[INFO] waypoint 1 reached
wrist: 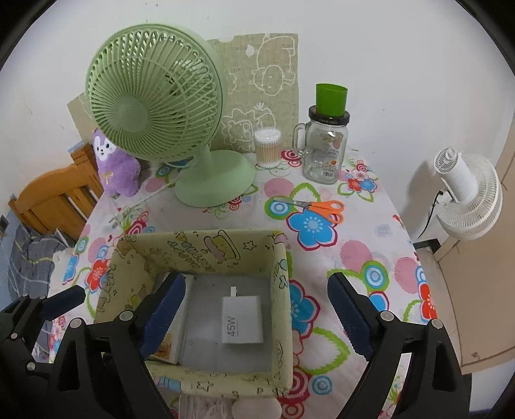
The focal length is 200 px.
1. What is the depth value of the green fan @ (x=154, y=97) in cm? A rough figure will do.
That's 16cm.
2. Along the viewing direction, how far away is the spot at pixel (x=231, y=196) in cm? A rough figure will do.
It's 37cm away.
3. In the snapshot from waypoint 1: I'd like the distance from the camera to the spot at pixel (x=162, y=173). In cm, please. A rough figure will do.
I'd estimate 46cm.
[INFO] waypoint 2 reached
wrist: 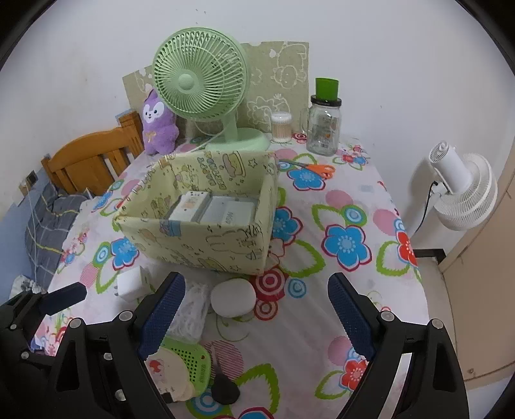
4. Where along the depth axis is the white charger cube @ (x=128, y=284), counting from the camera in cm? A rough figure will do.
Looks like 23cm.
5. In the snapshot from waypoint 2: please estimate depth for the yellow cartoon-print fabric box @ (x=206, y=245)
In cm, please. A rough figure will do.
Maybe 21cm.
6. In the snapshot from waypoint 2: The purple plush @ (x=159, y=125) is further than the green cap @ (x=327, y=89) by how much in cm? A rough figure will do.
Just about 15cm.
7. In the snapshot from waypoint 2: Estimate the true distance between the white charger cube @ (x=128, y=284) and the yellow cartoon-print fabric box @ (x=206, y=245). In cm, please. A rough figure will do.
My estimate is 15cm.
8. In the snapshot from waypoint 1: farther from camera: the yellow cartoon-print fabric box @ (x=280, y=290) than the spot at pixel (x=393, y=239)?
no
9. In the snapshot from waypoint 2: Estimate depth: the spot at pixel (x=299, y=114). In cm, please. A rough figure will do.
Maybe 52cm.
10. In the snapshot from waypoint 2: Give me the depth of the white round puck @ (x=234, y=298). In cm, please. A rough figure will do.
The camera is 22cm from the white round puck @ (x=234, y=298).
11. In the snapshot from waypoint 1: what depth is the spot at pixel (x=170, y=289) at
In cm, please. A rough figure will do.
About 9cm.
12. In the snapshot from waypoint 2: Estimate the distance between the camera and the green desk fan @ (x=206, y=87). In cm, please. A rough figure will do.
The camera is 30cm from the green desk fan @ (x=206, y=87).
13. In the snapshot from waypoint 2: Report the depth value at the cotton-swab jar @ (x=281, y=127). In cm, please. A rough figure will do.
It's 48cm away.
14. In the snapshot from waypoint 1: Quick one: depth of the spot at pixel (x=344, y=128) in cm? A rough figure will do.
Looks like 29cm.
